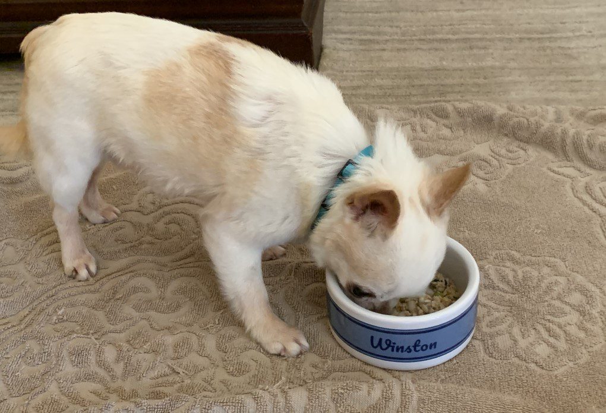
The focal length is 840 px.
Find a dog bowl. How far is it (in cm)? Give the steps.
Position in the image: (410, 330)
Edge pixels: (338, 342), (476, 302)
Size in pixels = sqrt((476 - 338)^2 + (342 - 302)^2) = 144 px
Physical size ≈ 14.3 cm
Distance = focal length * physical size / size in pixels = 840 * 14.3 / 144 = 83.4 cm
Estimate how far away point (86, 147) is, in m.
0.917
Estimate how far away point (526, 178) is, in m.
1.089
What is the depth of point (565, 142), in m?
1.120
